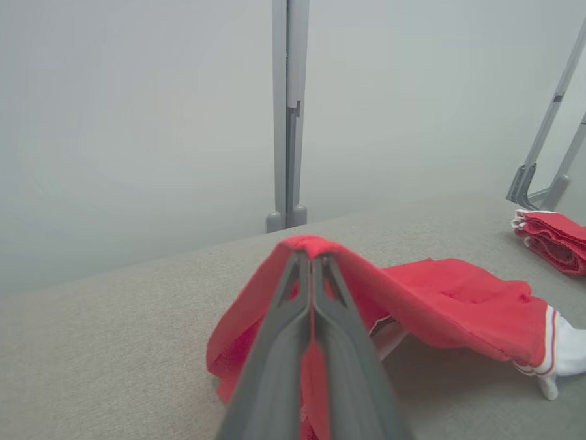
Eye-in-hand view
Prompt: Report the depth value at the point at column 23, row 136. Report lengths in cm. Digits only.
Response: 53.7

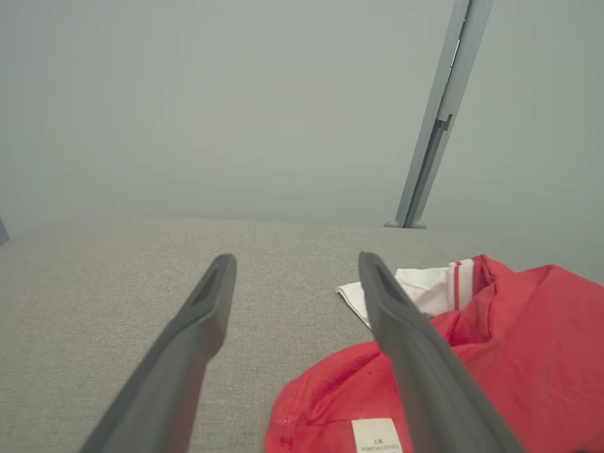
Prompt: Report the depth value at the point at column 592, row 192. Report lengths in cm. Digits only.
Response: 79.1

